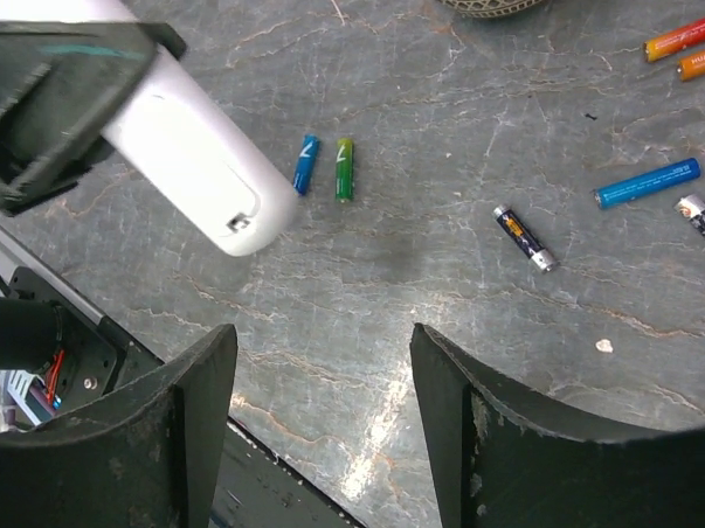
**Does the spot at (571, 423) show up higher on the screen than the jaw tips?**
no

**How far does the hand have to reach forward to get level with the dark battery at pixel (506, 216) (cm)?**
10.0

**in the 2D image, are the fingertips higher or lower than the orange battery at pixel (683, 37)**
lower

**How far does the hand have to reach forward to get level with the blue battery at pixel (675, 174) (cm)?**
8.9

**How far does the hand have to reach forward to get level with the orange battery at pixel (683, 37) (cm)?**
14.7

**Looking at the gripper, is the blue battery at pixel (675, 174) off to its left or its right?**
right

